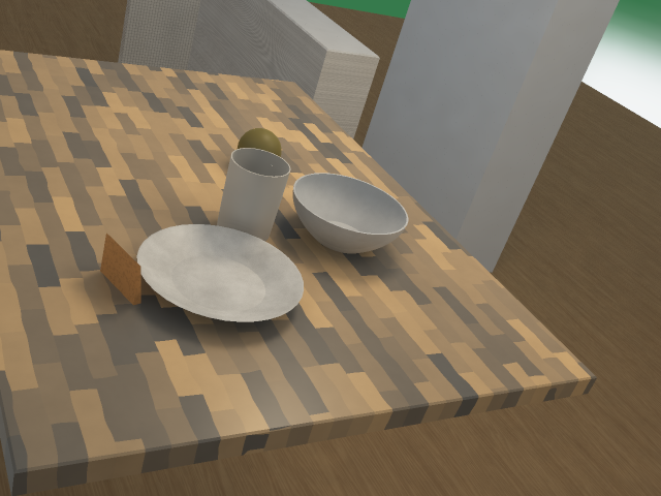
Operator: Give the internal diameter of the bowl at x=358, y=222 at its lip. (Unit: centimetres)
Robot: About 15.7 cm
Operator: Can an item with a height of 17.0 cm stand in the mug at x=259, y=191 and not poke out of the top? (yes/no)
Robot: No
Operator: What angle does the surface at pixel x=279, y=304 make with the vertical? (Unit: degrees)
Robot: About 63 degrees
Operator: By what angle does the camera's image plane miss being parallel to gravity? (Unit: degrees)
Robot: About 29 degrees
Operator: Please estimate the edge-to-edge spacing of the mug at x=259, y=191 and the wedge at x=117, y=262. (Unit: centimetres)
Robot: About 17.6 cm
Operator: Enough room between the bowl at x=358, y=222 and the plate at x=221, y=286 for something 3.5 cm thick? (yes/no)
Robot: Yes
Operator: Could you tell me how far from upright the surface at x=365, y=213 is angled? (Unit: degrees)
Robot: About 42 degrees
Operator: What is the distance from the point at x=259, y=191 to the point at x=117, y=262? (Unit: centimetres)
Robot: About 20.5 cm
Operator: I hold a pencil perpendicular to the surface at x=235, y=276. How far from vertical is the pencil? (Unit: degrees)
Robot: About 0 degrees
